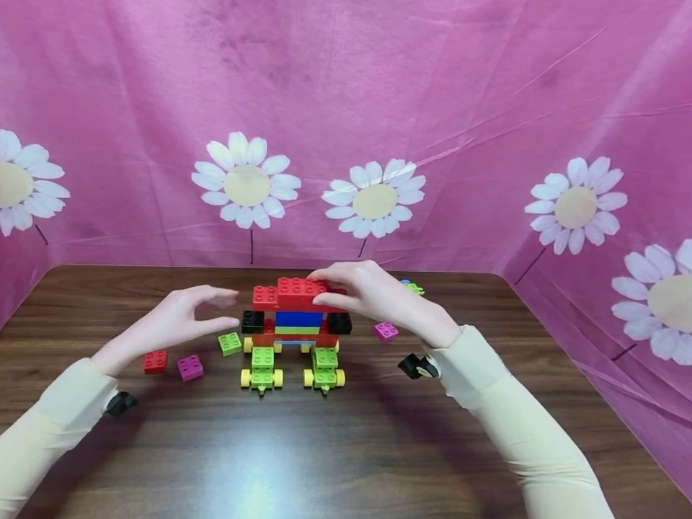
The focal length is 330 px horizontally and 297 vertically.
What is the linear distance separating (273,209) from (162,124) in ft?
0.746

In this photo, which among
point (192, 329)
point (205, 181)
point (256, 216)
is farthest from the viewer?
point (256, 216)

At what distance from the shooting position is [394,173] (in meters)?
0.573

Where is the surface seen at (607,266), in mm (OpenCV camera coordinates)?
(418, 12, 610)

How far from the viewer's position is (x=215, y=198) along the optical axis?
54.8cm

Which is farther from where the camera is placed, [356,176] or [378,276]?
[356,176]

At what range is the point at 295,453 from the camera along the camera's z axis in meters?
0.432

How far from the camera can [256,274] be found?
719 mm

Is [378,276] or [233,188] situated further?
[233,188]

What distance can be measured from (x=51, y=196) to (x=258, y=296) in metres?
0.436

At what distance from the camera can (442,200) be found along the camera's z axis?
2.141ft

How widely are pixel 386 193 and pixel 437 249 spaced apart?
22.5cm

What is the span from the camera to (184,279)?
67.6cm

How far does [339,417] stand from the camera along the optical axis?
487mm

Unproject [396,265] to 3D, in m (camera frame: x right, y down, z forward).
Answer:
(0.110, 0.015, 0.768)

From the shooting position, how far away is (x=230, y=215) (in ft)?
1.893

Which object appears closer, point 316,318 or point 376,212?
point 316,318

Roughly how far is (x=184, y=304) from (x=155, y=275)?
35.0 centimetres

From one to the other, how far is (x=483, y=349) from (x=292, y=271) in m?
0.457

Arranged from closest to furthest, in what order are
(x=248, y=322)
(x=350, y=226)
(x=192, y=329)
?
(x=192, y=329) < (x=248, y=322) < (x=350, y=226)

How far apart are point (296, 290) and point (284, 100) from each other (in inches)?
11.56

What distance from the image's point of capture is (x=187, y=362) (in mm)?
475

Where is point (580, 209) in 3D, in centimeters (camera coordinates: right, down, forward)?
(40.7, -9.7, 65.4)
